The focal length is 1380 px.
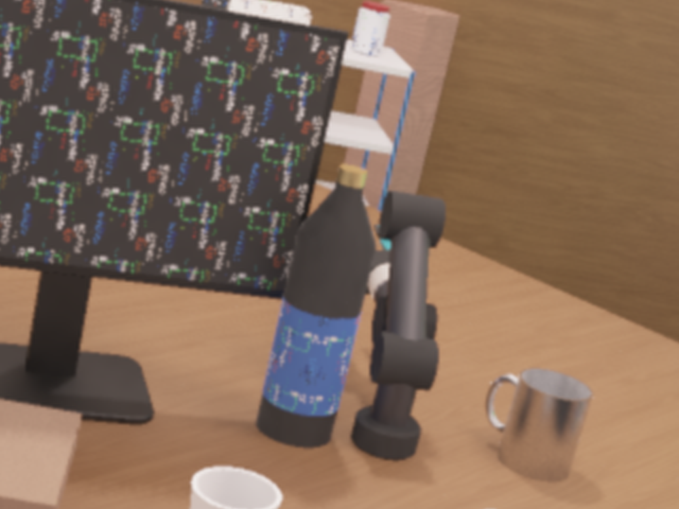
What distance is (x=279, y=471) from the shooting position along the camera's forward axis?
4.762ft

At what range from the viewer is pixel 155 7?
141.3cm

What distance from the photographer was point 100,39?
140.9cm

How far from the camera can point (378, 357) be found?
1524mm

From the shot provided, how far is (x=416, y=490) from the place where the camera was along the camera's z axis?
1.48m

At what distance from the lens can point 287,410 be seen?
1.51m

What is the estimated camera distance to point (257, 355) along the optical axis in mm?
1750

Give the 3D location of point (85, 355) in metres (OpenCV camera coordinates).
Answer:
(-0.297, 0.118, 1.604)

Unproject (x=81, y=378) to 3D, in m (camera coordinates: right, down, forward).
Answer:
(-0.290, 0.140, 1.540)

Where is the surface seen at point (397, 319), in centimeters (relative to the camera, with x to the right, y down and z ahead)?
(6.5, 7.2, 153.8)

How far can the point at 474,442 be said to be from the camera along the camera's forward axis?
1640mm

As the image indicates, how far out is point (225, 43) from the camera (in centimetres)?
144.4
